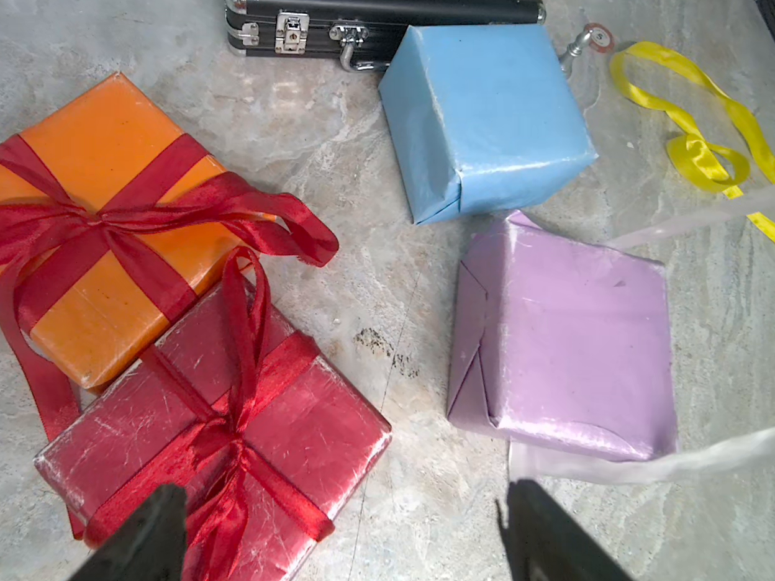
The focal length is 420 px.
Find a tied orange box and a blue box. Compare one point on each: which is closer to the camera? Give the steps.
Tied orange box: pixel (100, 136), depth ≈ 25.1 cm
Blue box: pixel (485, 122), depth ≈ 31.7 cm
Compare the depths: 25.1 < 31.7
Answer: tied orange box
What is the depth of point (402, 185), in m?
0.379
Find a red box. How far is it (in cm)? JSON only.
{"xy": [312, 426], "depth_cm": 23.0}
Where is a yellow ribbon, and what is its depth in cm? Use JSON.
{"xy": [697, 154], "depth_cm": 45.8}
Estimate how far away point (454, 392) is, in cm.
31.6
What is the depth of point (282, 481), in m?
0.215
